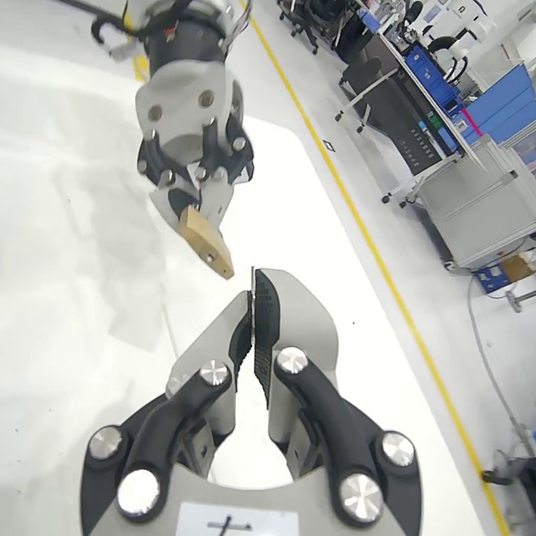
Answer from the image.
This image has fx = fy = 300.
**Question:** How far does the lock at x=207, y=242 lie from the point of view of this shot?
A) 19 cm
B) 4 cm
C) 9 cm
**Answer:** A

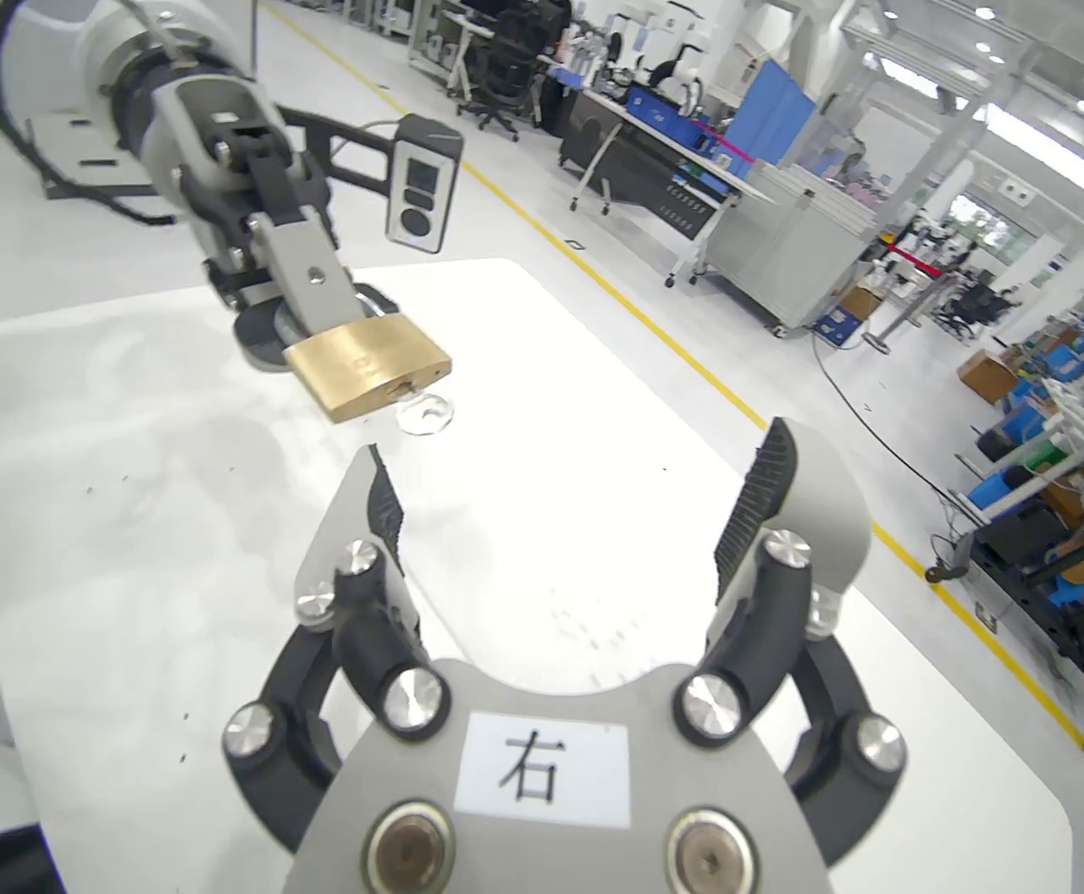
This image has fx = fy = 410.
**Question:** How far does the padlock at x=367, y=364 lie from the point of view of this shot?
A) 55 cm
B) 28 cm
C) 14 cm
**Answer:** C

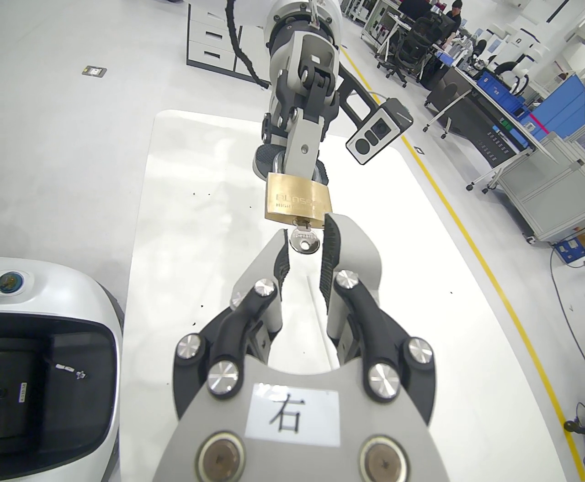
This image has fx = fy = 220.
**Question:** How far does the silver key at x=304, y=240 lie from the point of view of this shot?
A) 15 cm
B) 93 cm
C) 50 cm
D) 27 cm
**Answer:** A

